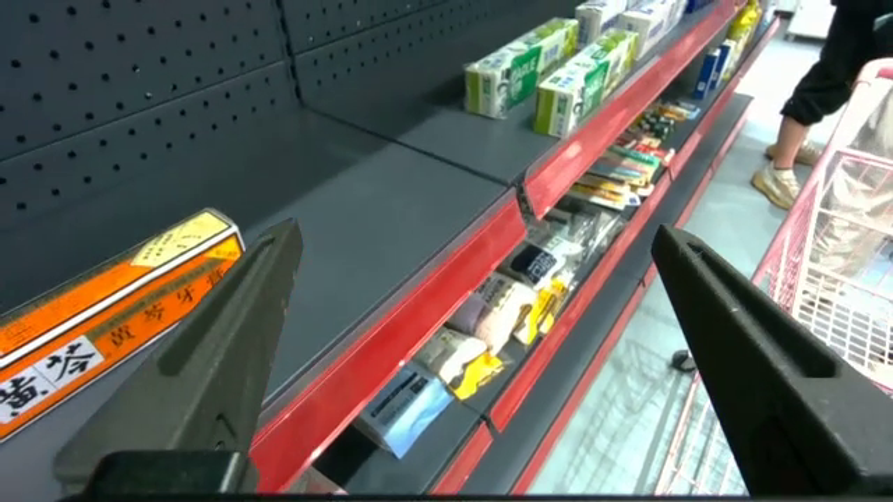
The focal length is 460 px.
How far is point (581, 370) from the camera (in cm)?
119.4
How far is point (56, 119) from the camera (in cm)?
39.0
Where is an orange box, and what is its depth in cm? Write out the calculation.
Location: (70, 335)
Edges: (80, 276), (131, 353)
Apparent size = √((131 − 80)² + (353 − 276)²) = 92 px
Actual size ≈ 5.5 cm
Distance from the camera = focal length × actual size / apparent size = 460 × 5.5 / 92 = 27.5 cm
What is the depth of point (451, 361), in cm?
72.8
